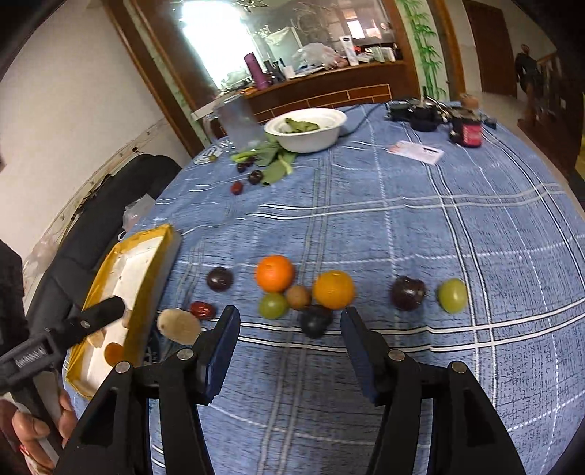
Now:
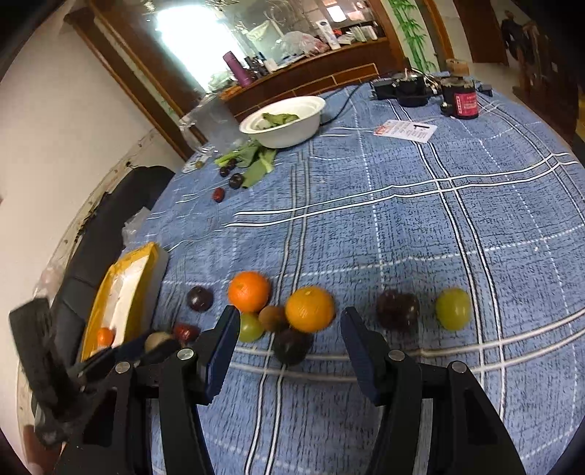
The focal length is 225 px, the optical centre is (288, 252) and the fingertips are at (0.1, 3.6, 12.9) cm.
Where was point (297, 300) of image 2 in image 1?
[325, 280]
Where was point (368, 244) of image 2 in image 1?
[381, 242]
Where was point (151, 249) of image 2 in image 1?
[165, 230]
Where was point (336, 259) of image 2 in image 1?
[353, 252]
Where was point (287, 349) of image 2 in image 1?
[309, 325]
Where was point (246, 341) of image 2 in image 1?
[268, 318]
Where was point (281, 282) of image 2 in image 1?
[303, 268]
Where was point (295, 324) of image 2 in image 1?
[322, 301]
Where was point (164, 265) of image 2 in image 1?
[177, 247]
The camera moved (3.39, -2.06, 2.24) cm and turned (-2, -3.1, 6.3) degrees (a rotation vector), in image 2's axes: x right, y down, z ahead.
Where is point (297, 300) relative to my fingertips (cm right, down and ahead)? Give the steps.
Match in image 1: (325, 280)
Lens distortion: small
Without the rotation = (325, 280) rotated by (2, 3.1, -6.3) degrees = (340, 267)
Parallax in x = 340 - 297 = 43 px
Pixels from centre = 340 - 288 = 52 px
Depth = (focal length * move right - pixels from centre * move ahead) / parallax = (225 * 3.39 - 52 * 2.24) / 43 = (762.75 - 116.48) / 43 = 646.27 / 43 = 15.0 cm
Right of the camera = (x - centre x) * depth / focal length = (297 - 288) * 15.0 / 225 = 0.6 cm
Down from the camera = (y - centre y) * depth / focal length = (300 - 252) * 15.0 / 225 = 3.2 cm
Offset = (right, down, depth) - fingertips = (0.6, 3.2, 15.0) - (0.1, 3.6, 12.9) = (0.5, -0.4, 2.1) cm
Between the fingers? no
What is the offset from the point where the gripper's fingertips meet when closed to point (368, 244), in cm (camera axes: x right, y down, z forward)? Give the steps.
Match in image 1: (381, 242)
Lens distortion: too large to triangulate
Estimated depth: about 17.8 cm
Right of the camera: about 6.6 cm
Down from the camera: about -0.6 cm
Offset = (right, down, depth) - fingertips = (6.6, -0.6, 17.8) - (0.1, 3.6, 12.9) = (6.5, -4.2, 4.9) cm
Between the fingers? no
